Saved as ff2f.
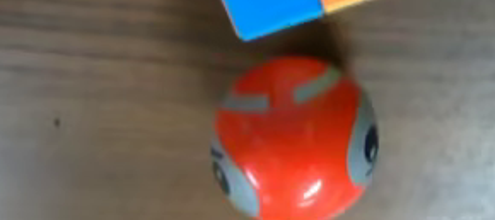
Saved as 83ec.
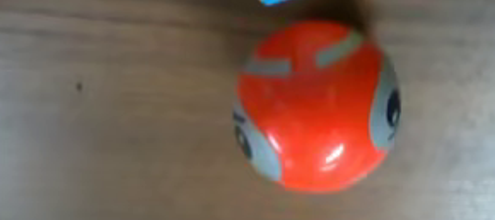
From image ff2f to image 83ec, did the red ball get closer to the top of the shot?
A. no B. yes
B
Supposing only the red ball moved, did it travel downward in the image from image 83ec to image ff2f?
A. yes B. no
A
